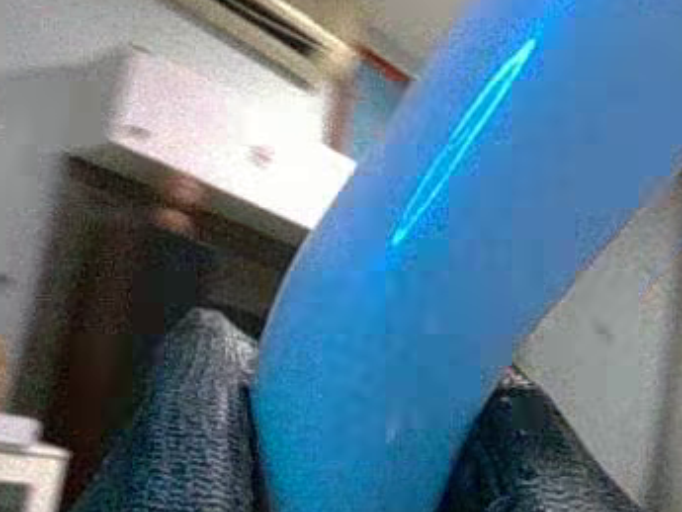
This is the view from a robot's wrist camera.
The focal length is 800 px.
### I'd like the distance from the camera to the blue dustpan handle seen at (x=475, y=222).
That's 7.0 cm.

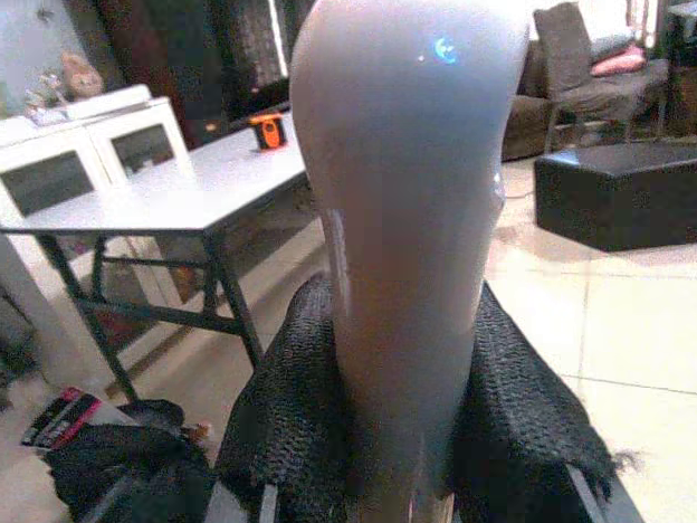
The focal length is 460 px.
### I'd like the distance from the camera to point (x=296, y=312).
That's 7.4 cm.

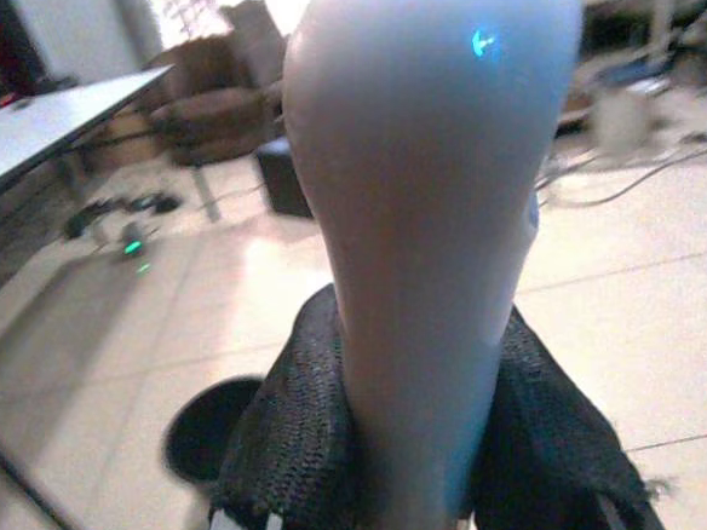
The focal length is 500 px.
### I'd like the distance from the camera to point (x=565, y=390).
That's 6.4 cm.

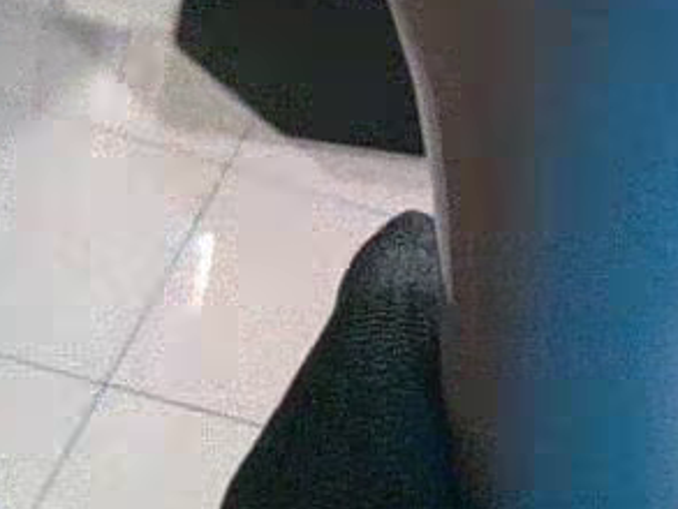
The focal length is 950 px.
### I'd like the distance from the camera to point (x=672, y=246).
That's 5.3 cm.

